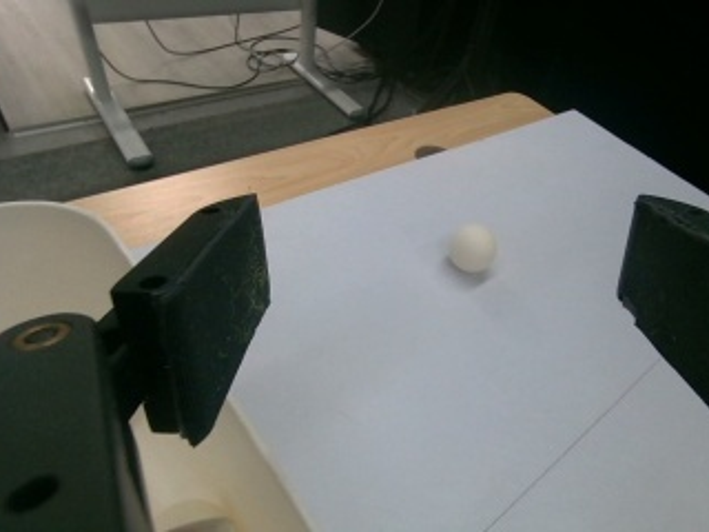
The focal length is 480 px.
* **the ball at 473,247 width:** 3.8 cm
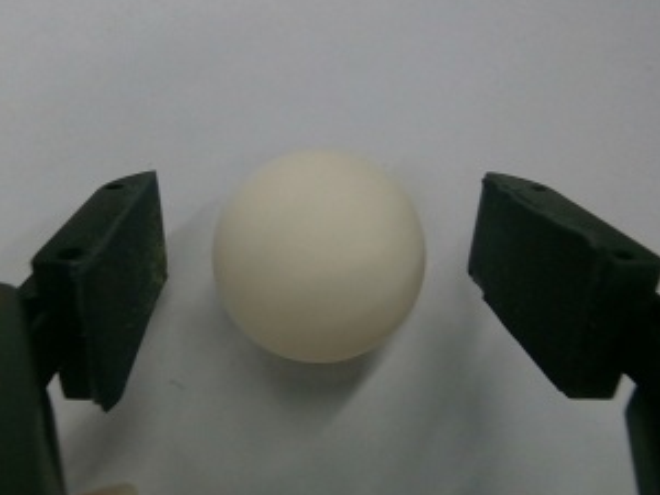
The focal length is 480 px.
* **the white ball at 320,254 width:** 3.8 cm
